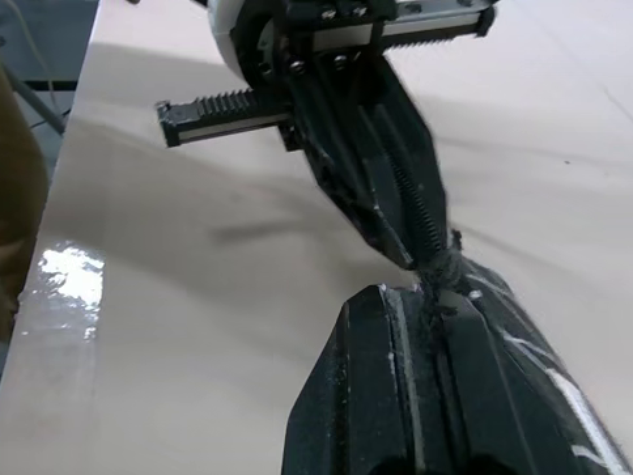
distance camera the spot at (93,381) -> 7.5 inches
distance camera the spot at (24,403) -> 7.2 inches
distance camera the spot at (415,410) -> 2.4 inches
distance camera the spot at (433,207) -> 5.5 inches
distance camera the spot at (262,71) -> 6.9 inches
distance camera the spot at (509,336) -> 2.7 inches
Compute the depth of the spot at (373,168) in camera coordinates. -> 5.7 inches
